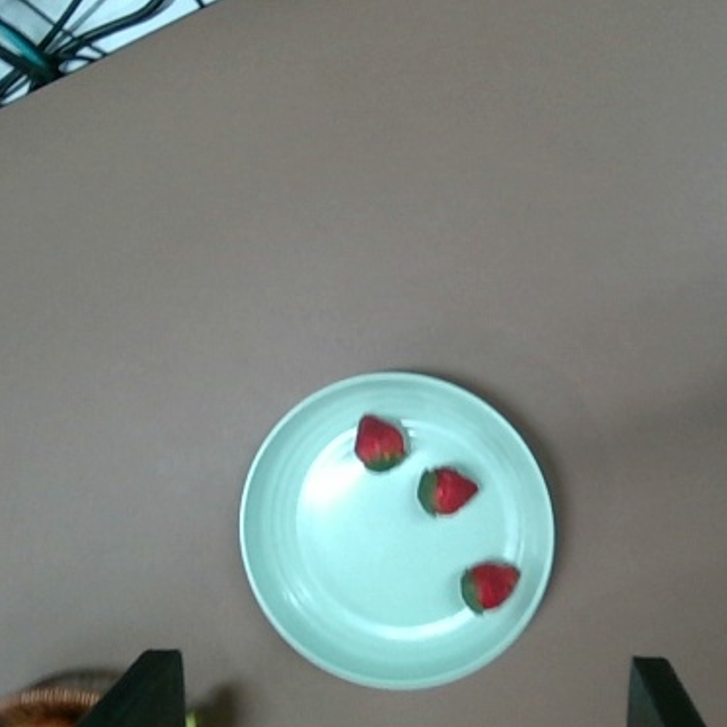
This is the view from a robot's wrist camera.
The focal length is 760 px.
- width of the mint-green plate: 0.200 m
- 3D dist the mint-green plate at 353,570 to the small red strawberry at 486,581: 0.089 m
